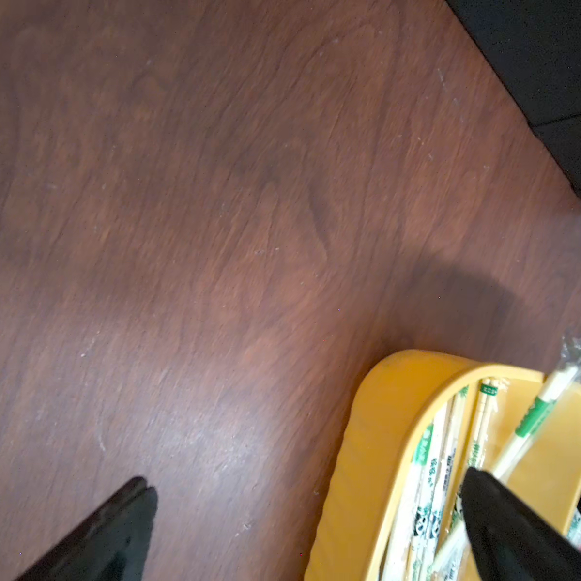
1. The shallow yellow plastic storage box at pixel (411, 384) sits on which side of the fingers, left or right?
right
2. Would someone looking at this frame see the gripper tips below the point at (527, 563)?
No.
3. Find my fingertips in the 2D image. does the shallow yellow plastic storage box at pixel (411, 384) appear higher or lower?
Higher.
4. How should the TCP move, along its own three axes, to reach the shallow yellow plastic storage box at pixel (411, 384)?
0.049 m to the right; 0.024 m down; 0.065 m forward.
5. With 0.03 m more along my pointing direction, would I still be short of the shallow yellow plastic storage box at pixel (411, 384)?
Yes.
